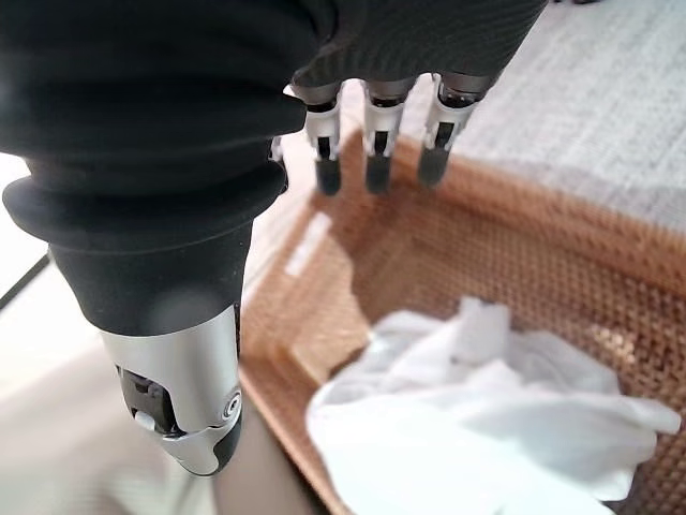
Compare the spot at (128, 370) with the spot at (270, 315): which one is closer to the camera?
spot at (128, 370)
How much distance separates the camera from the spot at (225, 333), in cm? Digits only.
7.3
camera-to-spot at (511, 245) minus camera-to-spot at (170, 313), in cm? Digits only.
22.8
Along the viewing direction, how far away is the spot at (325, 151), in cm? Digits only.
16.6
Find the distance between the spot at (219, 320) and the camera. Report lengths in cm. Digits only.
6.9
